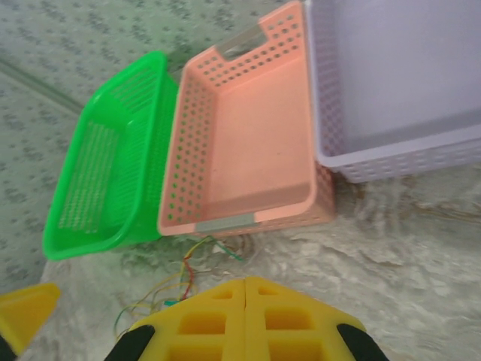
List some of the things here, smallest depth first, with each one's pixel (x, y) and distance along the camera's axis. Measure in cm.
- lavender plastic basket: [396, 84], 34.2 cm
- pink plastic basket: [241, 159], 44.1 cm
- green plastic basket: [108, 192], 61.6 cm

